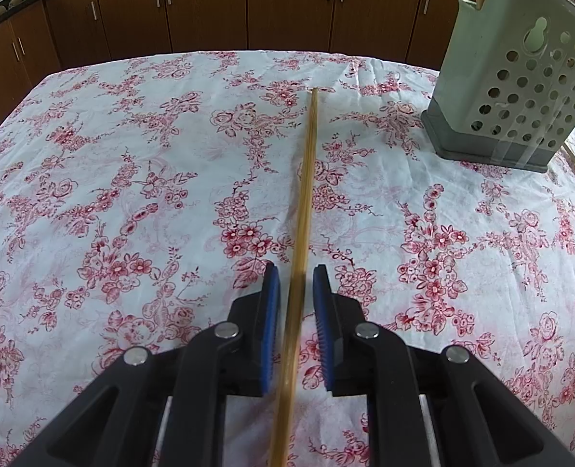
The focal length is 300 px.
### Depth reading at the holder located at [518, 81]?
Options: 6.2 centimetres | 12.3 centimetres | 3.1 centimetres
12.3 centimetres

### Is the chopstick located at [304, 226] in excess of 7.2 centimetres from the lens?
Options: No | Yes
Yes

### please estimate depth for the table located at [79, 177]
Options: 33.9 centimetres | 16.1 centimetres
16.1 centimetres

